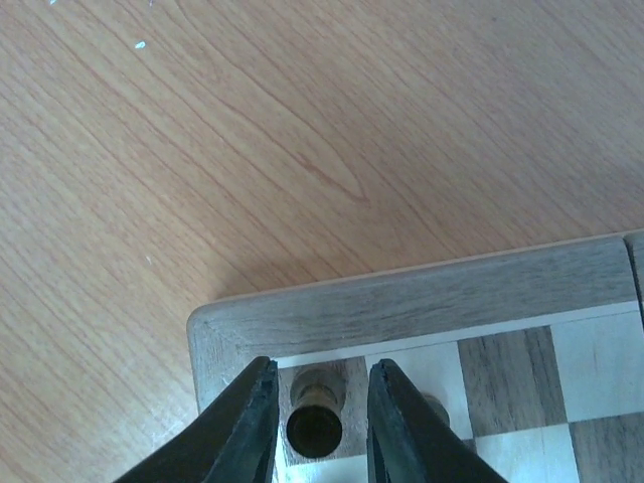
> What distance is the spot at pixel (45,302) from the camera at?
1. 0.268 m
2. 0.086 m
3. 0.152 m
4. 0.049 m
3
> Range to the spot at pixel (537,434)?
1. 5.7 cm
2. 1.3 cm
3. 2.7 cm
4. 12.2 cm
4
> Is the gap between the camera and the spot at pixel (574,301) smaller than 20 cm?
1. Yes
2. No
1
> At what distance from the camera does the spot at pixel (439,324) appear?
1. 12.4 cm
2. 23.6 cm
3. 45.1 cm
1
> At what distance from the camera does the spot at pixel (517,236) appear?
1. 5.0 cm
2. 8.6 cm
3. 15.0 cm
3
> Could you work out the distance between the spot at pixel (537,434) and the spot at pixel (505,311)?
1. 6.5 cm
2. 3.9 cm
2
